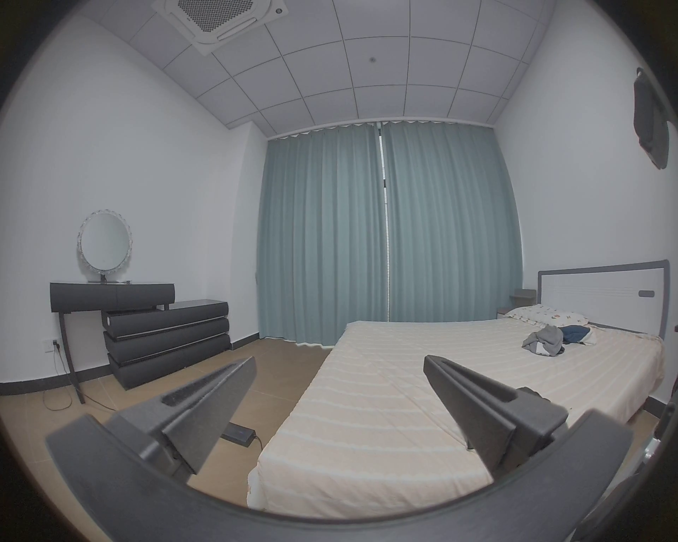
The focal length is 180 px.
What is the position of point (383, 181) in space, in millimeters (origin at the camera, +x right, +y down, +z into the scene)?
(524, -1032, 1946)

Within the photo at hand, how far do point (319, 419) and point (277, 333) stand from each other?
1.895 meters

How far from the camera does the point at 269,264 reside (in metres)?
2.196

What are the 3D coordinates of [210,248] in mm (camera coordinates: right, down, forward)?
(-1460, -259, 1848)

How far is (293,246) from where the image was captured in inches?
84.10

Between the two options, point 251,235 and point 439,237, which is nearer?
point 439,237

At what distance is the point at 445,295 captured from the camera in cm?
175.8

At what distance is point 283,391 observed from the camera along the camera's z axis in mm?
1123

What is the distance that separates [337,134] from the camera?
2.114m

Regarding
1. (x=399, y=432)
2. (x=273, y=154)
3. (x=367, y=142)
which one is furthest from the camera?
(x=273, y=154)

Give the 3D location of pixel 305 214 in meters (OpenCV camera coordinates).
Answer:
(-0.392, -0.681, 2.130)

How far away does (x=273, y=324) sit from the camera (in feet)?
7.058

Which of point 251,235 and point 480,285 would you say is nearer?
point 480,285

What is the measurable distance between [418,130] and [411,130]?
86 millimetres

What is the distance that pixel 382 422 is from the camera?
40.0 centimetres

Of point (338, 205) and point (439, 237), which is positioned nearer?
point (439, 237)

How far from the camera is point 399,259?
6.142 feet

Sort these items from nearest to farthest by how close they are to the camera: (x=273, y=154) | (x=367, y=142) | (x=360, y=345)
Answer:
(x=360, y=345)
(x=367, y=142)
(x=273, y=154)

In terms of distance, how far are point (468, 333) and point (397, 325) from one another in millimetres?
582

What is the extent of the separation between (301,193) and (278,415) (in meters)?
2.234

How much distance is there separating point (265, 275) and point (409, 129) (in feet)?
8.701

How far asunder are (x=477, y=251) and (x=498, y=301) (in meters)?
0.631

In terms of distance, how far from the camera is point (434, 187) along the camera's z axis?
183.1 cm
